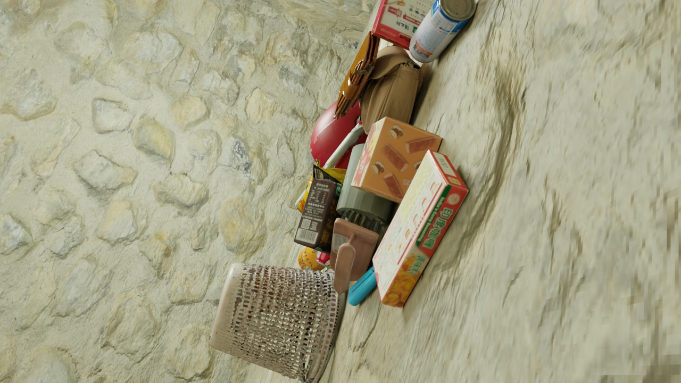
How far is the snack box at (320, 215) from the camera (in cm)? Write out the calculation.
Edges: (324, 170), (307, 247)
Actual size ≈ 12.6 cm
Apparent size = sqrt((324 - 307)^2 + (247 - 170)^2) = 79 px
Focal length ≈ 490 px
Distance = focal length * actual size / apparent size = 490 * 12.6 / 79 = 78.2 cm
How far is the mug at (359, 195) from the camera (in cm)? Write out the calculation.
Edges: (359, 144), (341, 213)
Actual size ≈ 11.1 cm
Apparent size = sqrt((359 - 341)^2 + (213 - 144)^2) = 71 px
Distance = focal length * actual size / apparent size = 490 * 11.1 / 71 = 76.6 cm
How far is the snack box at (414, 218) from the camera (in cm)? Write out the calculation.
Edges: (451, 163), (380, 301)
Actual size ≈ 16.5 cm
Apparent size = sqrt((451 - 380)^2 + (301 - 163)^2) = 155 px
Distance = focal length * actual size / apparent size = 490 * 16.5 / 155 = 52.2 cm
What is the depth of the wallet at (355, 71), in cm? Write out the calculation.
Edges: (376, 36), (336, 118)
Actual size ≈ 15.6 cm
Apparent size = sqrt((376 - 336)^2 + (118 - 36)^2) = 91 px
Distance = focal length * actual size / apparent size = 490 * 15.6 / 91 = 84.0 cm
